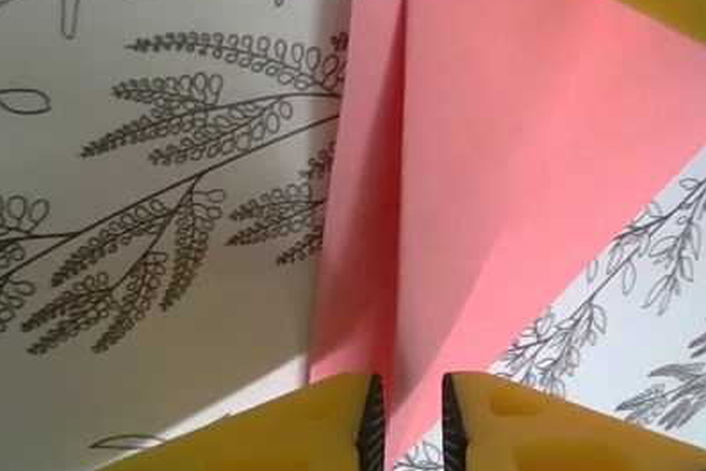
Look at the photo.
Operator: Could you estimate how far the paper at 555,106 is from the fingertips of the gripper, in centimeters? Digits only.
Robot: 5.2
